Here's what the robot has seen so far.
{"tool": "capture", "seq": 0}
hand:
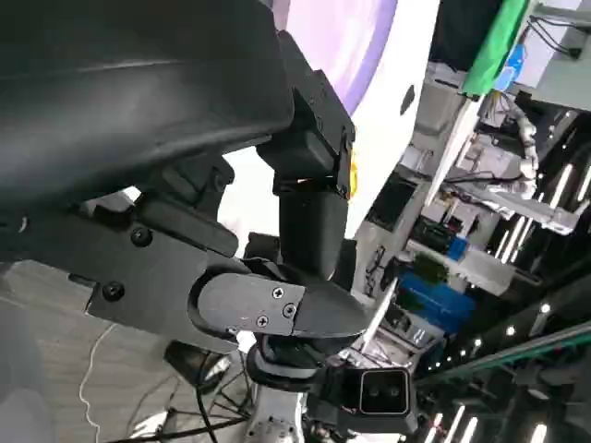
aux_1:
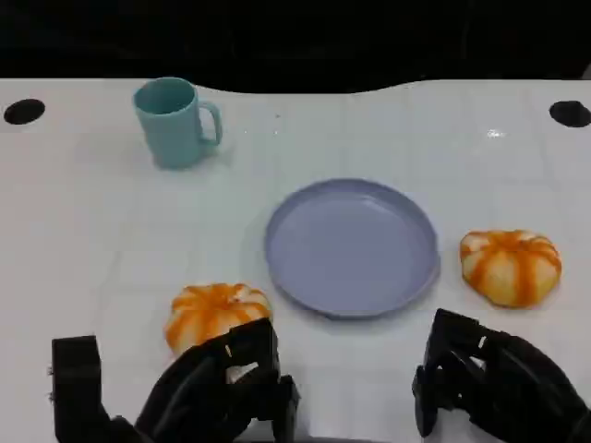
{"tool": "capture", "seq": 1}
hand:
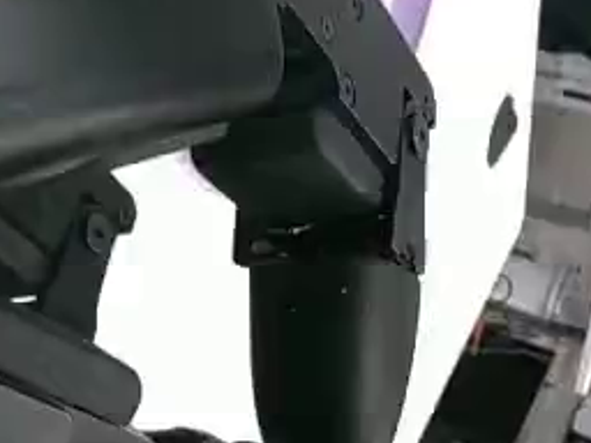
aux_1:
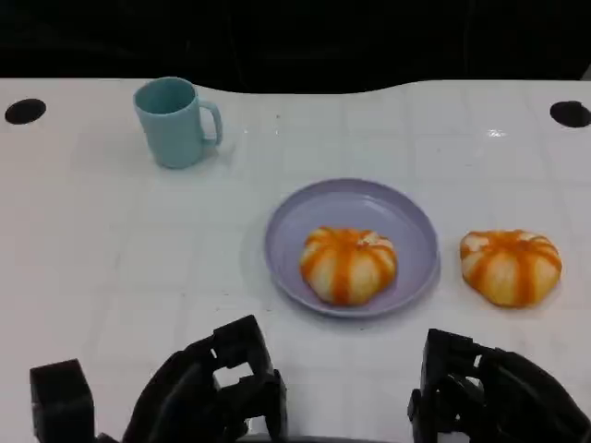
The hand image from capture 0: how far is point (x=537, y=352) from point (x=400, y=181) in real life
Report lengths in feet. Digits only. 8.7
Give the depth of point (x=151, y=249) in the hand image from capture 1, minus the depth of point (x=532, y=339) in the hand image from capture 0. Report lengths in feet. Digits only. -11.3
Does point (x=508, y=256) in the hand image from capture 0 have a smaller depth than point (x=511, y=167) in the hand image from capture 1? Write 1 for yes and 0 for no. 0
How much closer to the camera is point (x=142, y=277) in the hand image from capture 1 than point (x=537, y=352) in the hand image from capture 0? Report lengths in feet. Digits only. 10.9
